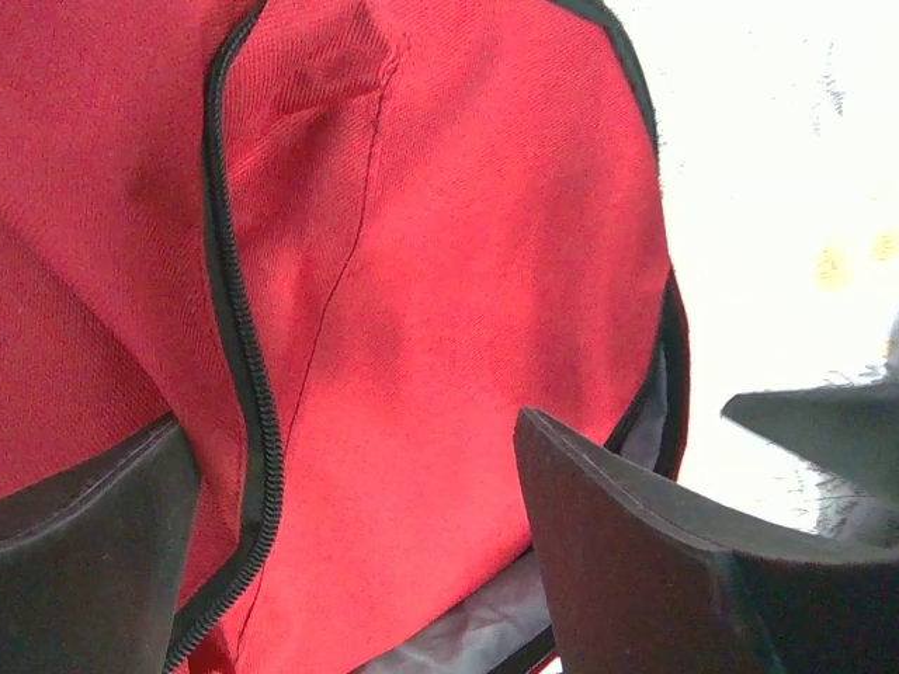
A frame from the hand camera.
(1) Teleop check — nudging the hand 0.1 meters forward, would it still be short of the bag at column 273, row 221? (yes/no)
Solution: no
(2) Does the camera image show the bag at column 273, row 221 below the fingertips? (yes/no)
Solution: no
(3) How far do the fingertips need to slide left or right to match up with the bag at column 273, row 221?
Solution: left 2.5 centimeters
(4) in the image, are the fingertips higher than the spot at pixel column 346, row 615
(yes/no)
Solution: yes
